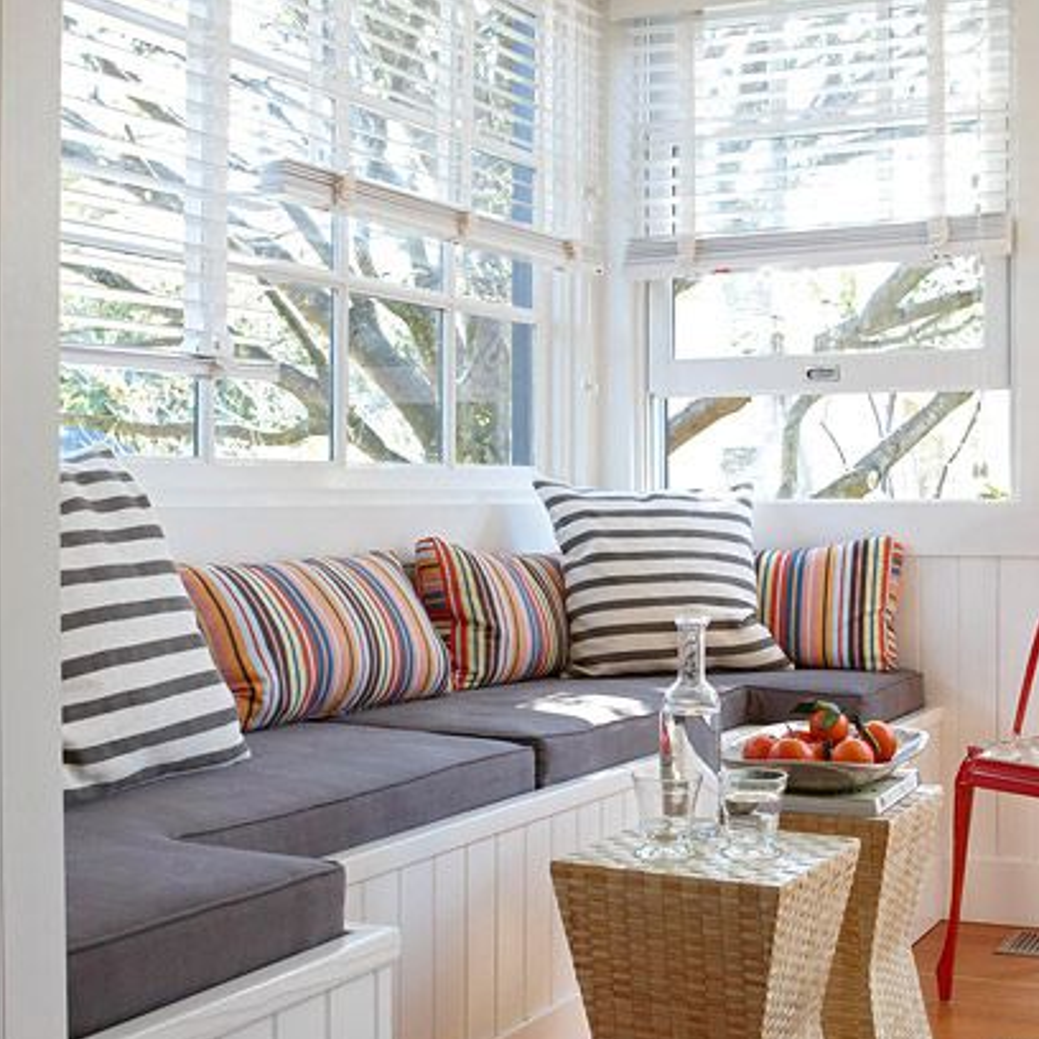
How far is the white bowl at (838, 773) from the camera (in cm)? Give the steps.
Edges: (722, 761), (921, 756)
True size ≈ 30.5 cm
Apparent size = √((921 − 722)² + (761 − 756)²) = 199 px
Focal length ≈ 1730 px
Distance from the camera = focal length × true size / apparent size = 1730 × 30.5 / 199 = 265.2 cm
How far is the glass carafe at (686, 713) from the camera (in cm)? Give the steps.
Edges: (696, 608), (696, 847)
True size ≈ 32.7 cm
Apparent size = 847 − 608 = 239 px
Distance from the camera = focal length × true size / apparent size = 1730 × 32.7 / 239 = 236.7 cm
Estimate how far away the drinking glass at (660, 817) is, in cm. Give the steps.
Edges: (657, 760), (663, 859)
True size ≈ 13.6 cm
Apparent size = √((663 − 657)² + (859 − 760)²) = 99 px
Distance from the camera = focal length × true size / apparent size = 1730 × 13.6 / 99 = 237.7 cm
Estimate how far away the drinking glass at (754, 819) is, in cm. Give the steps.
Edges: (756, 767), (748, 860)
True size ≈ 13.1 cm
Apparent size = √((756 − 748)² + (860 − 767)²) = 93 px
Distance from the camera = focal length × true size / apparent size = 1730 × 13.1 / 93 = 243.7 cm
